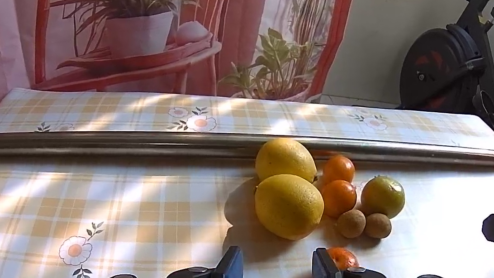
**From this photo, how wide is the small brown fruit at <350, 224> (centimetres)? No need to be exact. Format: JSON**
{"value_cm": 3}

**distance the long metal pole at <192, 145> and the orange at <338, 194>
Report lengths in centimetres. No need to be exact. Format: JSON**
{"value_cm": 16}

